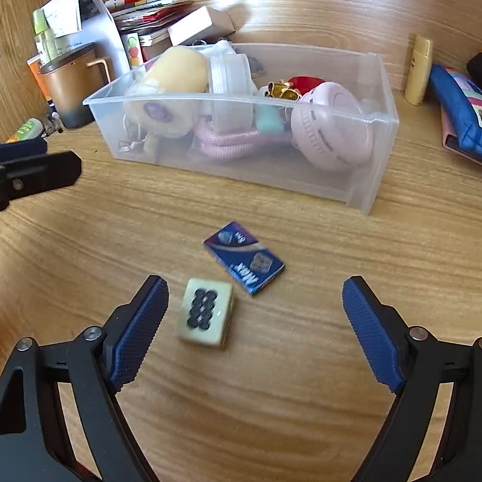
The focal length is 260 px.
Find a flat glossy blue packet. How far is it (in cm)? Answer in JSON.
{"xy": [244, 257], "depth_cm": 15.4}
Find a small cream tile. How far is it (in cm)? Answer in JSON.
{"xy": [206, 315], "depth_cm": 12.2}
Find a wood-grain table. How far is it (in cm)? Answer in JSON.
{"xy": [301, 397], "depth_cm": 10.4}
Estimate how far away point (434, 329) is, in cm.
11.7
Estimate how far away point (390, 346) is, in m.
0.06
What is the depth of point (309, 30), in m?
0.31
